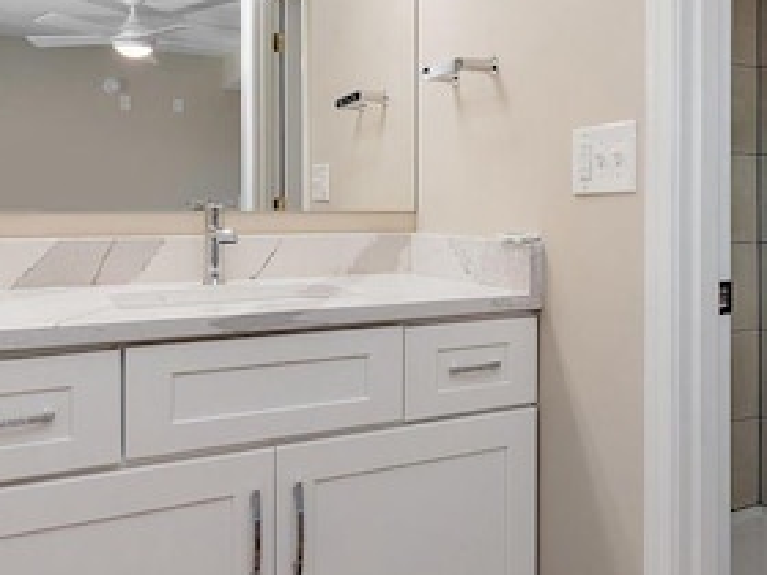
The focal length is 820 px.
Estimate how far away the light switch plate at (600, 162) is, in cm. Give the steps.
Endpoints: (604, 123), (604, 195)
Real size ≈ 13.6 cm
Apparent size = 195 - 123 = 72 px
Distance from the camera = focal length * real size / apparent size = 820 * 13.6 / 72 = 154.9 cm
